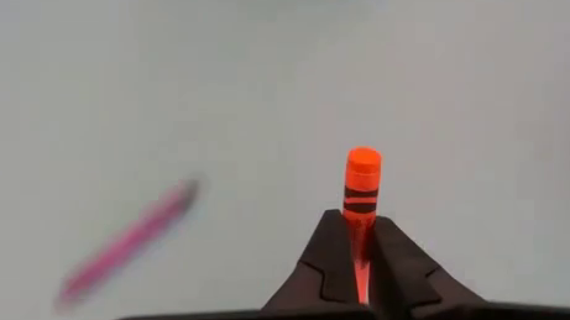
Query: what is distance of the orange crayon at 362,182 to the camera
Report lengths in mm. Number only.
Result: 92
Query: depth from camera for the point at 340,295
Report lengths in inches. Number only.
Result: 2.5
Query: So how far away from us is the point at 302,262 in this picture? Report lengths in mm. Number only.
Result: 77
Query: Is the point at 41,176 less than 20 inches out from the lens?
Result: Yes
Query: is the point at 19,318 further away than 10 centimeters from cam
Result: Yes
